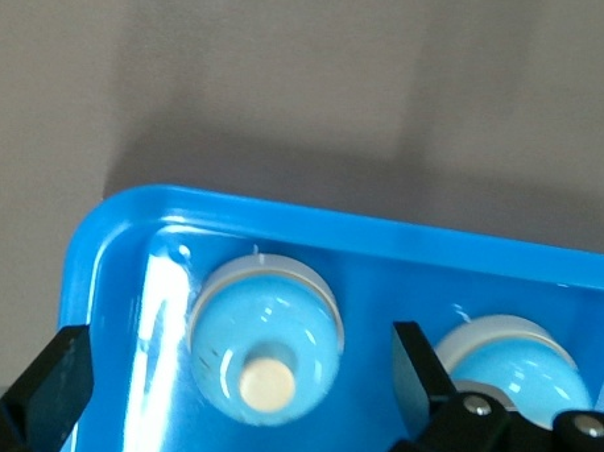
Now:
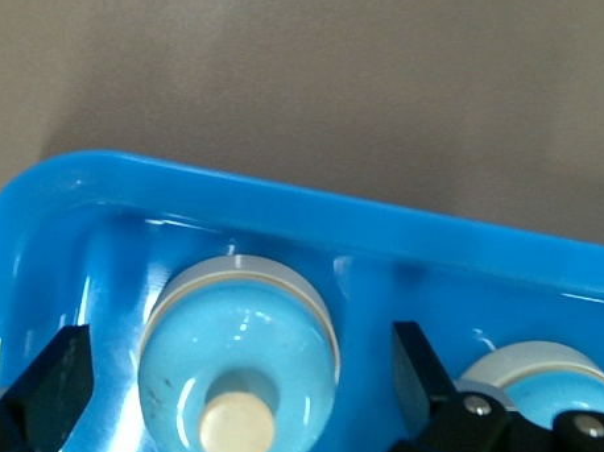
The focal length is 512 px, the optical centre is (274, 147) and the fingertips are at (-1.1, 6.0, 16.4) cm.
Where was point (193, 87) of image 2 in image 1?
[221, 123]
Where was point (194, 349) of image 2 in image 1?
[232, 327]
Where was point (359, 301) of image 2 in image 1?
[359, 288]
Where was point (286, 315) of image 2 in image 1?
[301, 301]
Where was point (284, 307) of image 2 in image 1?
[299, 295]
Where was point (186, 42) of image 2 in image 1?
[214, 88]
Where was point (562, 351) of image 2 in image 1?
[520, 322]
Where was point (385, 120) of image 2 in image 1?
[375, 146]
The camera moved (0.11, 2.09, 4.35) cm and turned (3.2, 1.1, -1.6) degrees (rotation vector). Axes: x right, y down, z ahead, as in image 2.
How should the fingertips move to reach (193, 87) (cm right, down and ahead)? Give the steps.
In image 1: (221, 123)
Lens distortion: small
With the camera's turn undone = (221, 123) rotated by (-3.2, -1.1, 1.6) degrees = (211, 150)
Shift in y = 150 − 87 = 63 px
Pixels from centre = 150 − 147 = 3 px
Depth = (focal length × move down − pixels from centre × move ahead) ÷ shift = (512 × 2.09 − 3 × 4.35) ÷ 63 = (1070.08 − 13.05) ÷ 63 = 1057.03 ÷ 63 = 16.8 cm
Right of the camera = (x − centre x) × depth ÷ focal length = (193 − 274) × 16.8 ÷ 512 = -2.7 cm
Down from the camera = (y − centre y) × depth ÷ focal length = (87 − 147) × 16.8 ÷ 512 = -2.0 cm
Offset = (right, down, depth) − fingertips = (-2.7, -2.0, 16.8) − (-1.1, 6.0, 16.4) = (-1.6, -8.0, 0.4) cm
Between the fingers? no
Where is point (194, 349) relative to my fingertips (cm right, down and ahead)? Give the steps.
In image 1: (232, 327)
Lens distortion: small
With the camera's turn undone = (232, 327) rotated by (-3.2, -1.1, 1.6) degrees = (216, 359)
Shift in x = 216 − 194 = 22 px
Pixels from centre = 216 − 274 = -58 px
Depth = (focal length × move right − pixels from centre × move ahead) ÷ shift = (512 × 0.11 − (-58) × 4.35) ÷ 22 = (56.32 − (-252.3)) ÷ 22 = 308.62 ÷ 22 = 14.0 cm
Right of the camera = (x − centre x) × depth ÷ focal length = (194 − 274) × 14.0 ÷ 512 = -2.2 cm
Down from the camera = (y − centre y) × depth ÷ focal length = (349 − 147) × 14.0 ÷ 512 = 5.5 cm
Offset = (right, down, depth) − fingertips = (-2.2, 5.5, 14.0) − (-1.1, 6.0, 16.4) = (-1.1, -0.5, -2.4) cm
Between the fingers? yes
